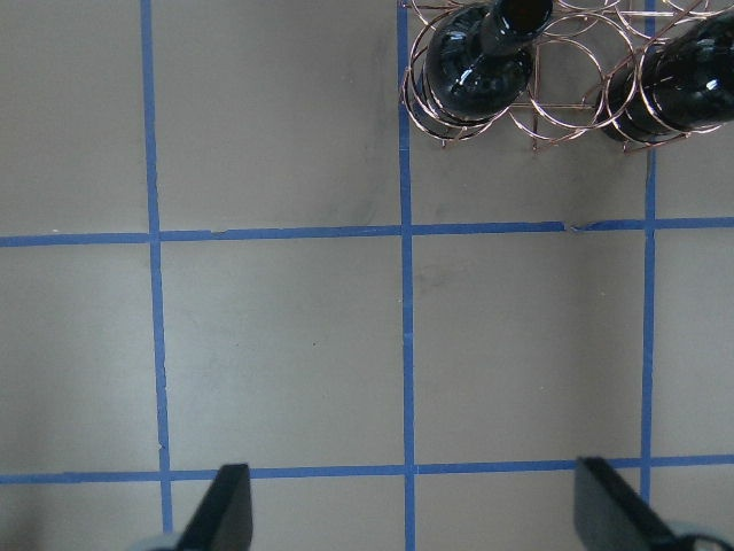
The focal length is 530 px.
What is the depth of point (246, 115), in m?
0.51
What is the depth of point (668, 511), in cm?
53.9
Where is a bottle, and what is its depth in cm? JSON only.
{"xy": [686, 83], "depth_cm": 35.9}
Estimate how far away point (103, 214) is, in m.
0.51
